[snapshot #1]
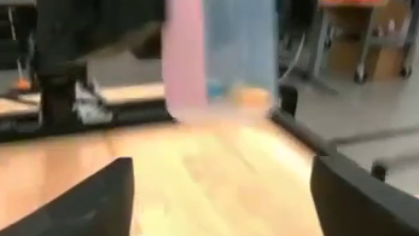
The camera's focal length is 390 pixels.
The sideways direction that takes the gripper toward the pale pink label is left.
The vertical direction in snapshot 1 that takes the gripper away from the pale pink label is down.
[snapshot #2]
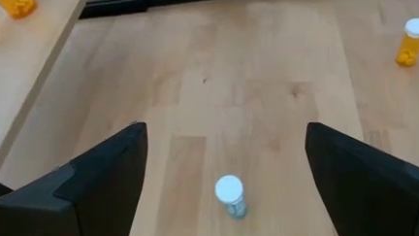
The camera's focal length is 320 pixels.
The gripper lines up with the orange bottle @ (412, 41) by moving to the right.
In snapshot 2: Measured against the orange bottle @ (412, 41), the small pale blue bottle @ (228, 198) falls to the left in the image.
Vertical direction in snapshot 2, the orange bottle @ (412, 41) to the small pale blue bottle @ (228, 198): down.
